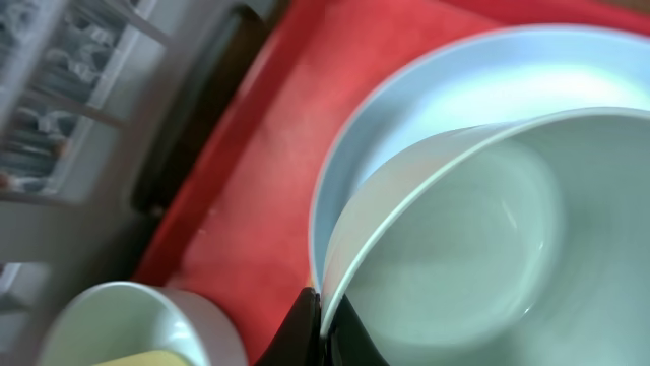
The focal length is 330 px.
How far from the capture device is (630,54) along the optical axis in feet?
0.430

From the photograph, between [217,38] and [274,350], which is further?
[217,38]

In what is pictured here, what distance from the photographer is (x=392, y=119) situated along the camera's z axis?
0.556ft

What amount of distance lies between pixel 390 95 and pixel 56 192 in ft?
0.581

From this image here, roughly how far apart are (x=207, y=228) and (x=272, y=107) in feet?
0.285

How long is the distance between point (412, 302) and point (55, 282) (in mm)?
197

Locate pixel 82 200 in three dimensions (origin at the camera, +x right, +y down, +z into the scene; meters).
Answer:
(-0.130, 0.010, 0.178)

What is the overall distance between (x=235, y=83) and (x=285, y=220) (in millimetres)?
97

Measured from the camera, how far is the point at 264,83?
0.202 m

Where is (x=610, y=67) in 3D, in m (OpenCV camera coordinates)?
(0.121, -0.048, 0.137)

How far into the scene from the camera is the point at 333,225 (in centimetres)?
17.0

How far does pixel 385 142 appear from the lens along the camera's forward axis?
0.172m

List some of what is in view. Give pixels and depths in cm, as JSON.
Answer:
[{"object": "pale mint bowl", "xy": [477, 234], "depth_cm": 14.9}]

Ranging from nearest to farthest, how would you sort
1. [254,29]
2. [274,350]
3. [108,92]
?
[274,350] < [108,92] < [254,29]

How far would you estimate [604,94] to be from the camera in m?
0.142

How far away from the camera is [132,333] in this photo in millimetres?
201

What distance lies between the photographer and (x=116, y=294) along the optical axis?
0.574ft

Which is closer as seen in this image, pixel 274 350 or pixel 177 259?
pixel 274 350
